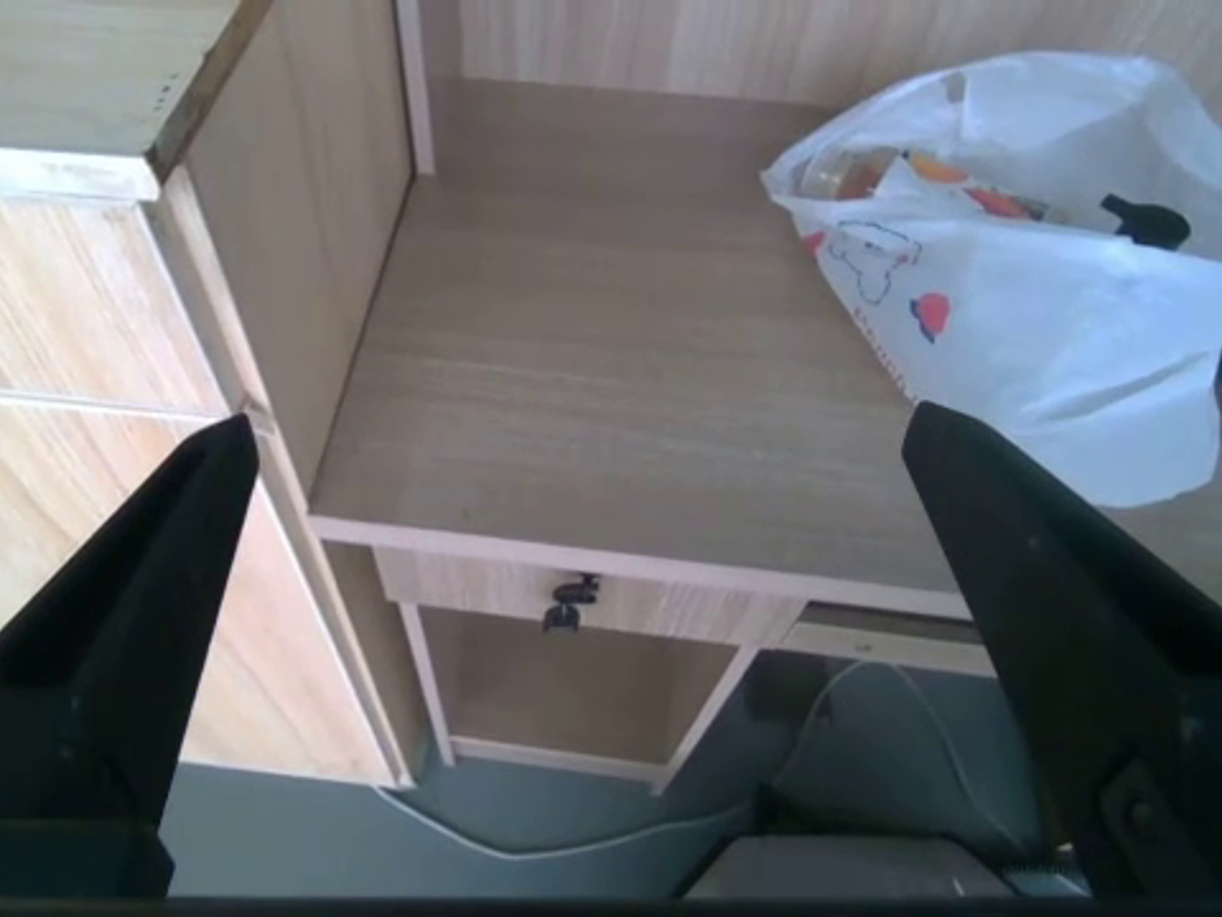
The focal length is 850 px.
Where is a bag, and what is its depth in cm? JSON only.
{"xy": [1055, 327], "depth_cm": 42.5}
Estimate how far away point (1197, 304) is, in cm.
41.7
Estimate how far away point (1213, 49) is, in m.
0.64
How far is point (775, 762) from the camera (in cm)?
109.5
